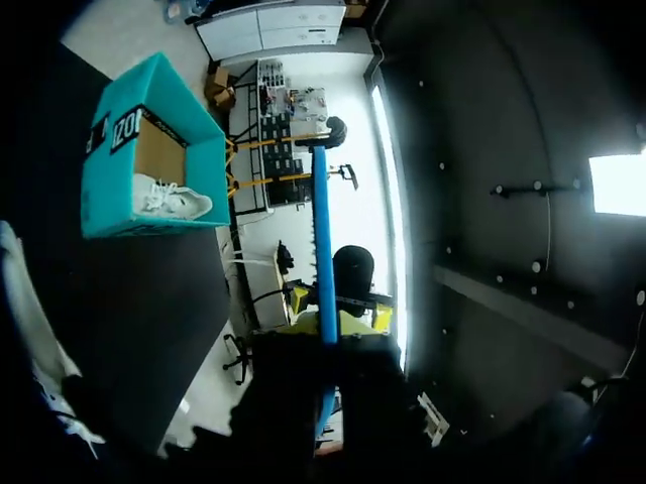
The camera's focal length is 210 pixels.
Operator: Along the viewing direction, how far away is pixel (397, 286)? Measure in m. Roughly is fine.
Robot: 3.2
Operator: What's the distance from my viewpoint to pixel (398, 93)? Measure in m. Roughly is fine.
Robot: 2.8
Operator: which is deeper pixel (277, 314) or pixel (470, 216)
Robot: pixel (277, 314)
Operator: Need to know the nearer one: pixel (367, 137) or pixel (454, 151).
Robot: pixel (454, 151)
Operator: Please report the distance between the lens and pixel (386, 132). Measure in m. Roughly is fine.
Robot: 2.8
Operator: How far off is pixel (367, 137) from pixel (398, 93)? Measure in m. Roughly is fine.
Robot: 1.0
